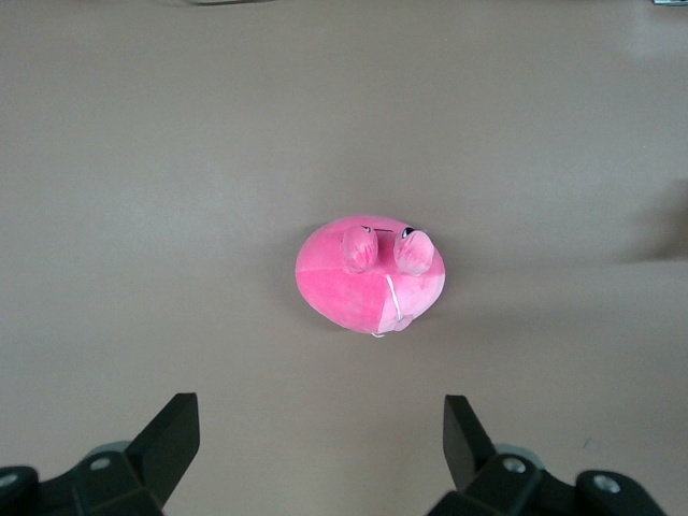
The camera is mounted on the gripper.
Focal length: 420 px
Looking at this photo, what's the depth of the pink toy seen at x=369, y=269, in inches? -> 17.7 inches.
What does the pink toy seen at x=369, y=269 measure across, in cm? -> It's about 17.4 centimetres across.
